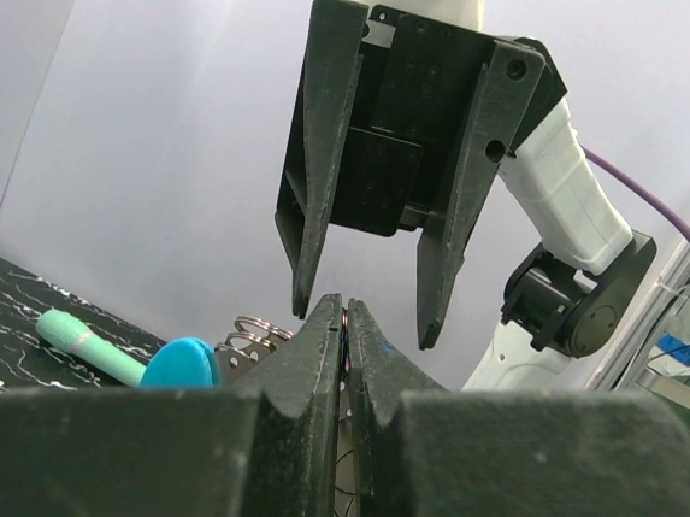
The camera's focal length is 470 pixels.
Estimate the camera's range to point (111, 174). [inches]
From the lens, point (111, 174) is about 31.0 in away.
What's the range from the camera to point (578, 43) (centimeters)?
From where the picture was taken, point (578, 43) is about 67.1 cm away.
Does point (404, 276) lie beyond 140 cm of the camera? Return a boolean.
False
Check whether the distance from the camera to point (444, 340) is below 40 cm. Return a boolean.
False
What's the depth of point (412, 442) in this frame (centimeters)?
From the lens, point (412, 442) is about 3.3 cm away.
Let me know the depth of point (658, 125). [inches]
In this image, the depth of point (658, 125) is roughly 26.7 in.
